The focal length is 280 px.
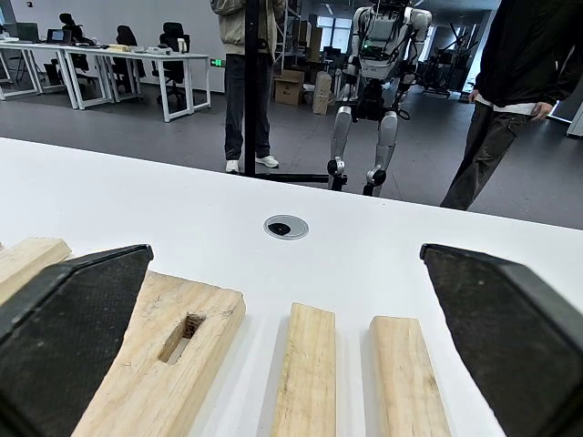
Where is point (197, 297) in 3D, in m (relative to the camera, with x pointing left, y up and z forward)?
(0.071, -0.048, 0.214)

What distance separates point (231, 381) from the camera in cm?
19.0

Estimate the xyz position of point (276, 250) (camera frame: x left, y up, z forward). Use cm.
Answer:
(1.5, -1.8, 31.4)

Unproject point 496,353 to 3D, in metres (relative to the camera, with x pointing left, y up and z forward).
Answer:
(-0.045, -0.026, 0.061)

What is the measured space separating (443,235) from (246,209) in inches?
10.50

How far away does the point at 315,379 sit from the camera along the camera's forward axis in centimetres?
17.4

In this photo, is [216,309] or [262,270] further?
[262,270]

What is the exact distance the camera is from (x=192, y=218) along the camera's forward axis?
355mm

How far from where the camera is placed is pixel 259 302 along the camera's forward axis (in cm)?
24.9

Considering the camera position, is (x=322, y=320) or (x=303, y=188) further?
(x=303, y=188)

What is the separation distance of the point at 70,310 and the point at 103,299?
1.1cm

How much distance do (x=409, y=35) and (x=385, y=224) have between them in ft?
3.198

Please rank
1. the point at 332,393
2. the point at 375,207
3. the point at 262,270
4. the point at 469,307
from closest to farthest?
the point at 469,307 < the point at 332,393 < the point at 262,270 < the point at 375,207

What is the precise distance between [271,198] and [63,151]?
398 mm

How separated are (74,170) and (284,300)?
0.414 metres

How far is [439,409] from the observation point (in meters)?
0.166

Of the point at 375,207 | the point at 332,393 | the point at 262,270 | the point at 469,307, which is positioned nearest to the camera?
the point at 469,307

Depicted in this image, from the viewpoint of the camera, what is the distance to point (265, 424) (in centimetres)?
17.0

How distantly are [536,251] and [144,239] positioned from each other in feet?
1.582

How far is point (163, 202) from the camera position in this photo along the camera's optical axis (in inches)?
14.94

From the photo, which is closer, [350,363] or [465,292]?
[465,292]

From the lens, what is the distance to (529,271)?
62 millimetres

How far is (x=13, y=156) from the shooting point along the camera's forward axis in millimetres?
462
